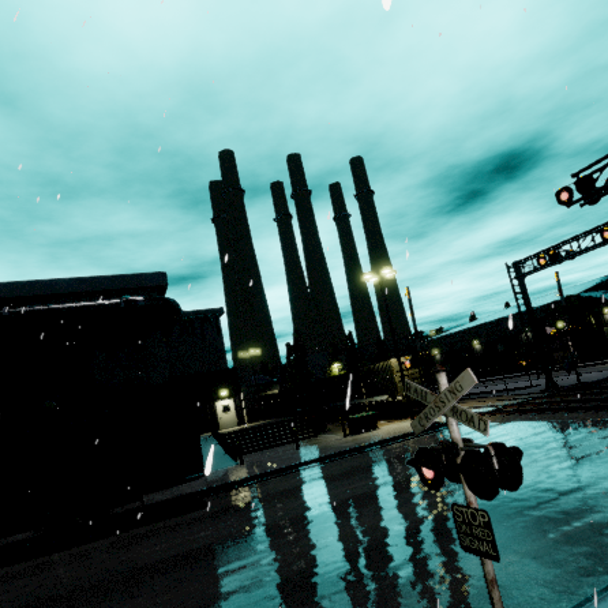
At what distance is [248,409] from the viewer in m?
37.4

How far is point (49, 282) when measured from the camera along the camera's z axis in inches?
828

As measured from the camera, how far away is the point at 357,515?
416 inches

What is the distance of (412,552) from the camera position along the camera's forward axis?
7.68 meters

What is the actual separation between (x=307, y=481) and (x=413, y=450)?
16.1ft

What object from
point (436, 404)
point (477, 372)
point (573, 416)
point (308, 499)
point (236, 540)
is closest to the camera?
point (436, 404)

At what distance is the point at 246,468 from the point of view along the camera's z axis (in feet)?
69.6

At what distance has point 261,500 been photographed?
14502 millimetres

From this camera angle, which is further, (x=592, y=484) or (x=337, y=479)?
(x=337, y=479)

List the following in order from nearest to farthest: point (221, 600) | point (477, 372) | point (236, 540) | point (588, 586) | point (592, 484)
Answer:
point (588, 586), point (221, 600), point (592, 484), point (236, 540), point (477, 372)

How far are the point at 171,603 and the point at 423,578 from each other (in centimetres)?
456

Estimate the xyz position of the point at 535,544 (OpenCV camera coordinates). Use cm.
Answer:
(383, 404, 696)

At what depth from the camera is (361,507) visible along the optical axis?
11196mm

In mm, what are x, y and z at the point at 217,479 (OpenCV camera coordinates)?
(-3941, 8112, 19618)

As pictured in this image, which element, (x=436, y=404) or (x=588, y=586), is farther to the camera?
(x=588, y=586)

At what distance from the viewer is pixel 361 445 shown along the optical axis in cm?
2069

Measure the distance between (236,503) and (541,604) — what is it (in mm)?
11452

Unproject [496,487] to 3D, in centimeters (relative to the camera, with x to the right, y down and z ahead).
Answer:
(153, 148, 336)

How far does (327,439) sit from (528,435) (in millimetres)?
13124

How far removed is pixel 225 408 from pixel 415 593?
32.2m

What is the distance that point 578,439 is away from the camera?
541 inches

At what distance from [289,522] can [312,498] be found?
7.43ft

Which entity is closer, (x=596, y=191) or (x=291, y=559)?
(x=291, y=559)
